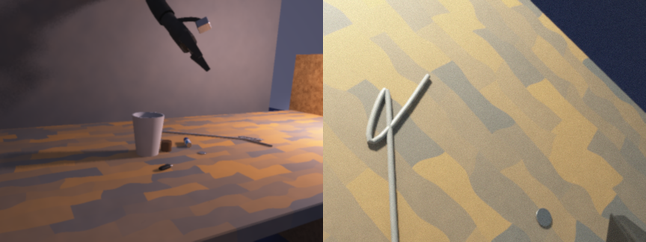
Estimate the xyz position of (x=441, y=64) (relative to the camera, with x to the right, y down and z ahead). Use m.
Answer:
(-0.053, -0.071, 0.394)

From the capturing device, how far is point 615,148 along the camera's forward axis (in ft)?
1.478

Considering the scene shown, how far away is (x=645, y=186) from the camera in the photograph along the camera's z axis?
442 mm

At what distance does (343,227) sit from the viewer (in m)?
0.275

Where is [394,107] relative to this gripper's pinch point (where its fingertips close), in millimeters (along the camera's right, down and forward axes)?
(-86, -50, 245)

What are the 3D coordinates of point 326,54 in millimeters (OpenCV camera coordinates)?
(-169, -71, 339)

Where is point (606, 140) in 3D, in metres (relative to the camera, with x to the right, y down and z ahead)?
(0.174, 0.028, 0.451)

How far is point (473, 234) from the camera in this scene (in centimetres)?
31.7

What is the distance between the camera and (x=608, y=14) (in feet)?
6.264

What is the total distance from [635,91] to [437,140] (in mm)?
1601

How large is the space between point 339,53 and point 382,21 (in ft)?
0.235

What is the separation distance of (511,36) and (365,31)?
0.204m

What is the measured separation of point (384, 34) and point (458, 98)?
0.117m

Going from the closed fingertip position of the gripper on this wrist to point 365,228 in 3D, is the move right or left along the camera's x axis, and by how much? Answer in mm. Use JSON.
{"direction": "left", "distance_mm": 94}

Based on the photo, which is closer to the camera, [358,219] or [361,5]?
[358,219]

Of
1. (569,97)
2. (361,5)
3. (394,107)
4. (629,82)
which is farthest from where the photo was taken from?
(629,82)

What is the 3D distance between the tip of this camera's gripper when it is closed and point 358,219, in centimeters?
21.6

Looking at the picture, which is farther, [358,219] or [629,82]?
[629,82]

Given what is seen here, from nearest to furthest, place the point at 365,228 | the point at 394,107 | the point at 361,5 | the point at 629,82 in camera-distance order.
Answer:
the point at 365,228 → the point at 394,107 → the point at 361,5 → the point at 629,82

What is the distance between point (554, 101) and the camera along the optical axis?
1.457 feet

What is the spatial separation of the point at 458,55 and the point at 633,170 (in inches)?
11.45

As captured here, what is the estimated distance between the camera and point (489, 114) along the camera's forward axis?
389mm

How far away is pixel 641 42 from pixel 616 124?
1.703m

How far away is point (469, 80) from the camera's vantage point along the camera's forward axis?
401 mm

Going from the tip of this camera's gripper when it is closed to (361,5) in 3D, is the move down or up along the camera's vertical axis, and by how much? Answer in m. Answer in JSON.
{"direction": "up", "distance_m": 0.176}

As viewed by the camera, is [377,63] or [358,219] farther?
[377,63]

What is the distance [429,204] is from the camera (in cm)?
31.3
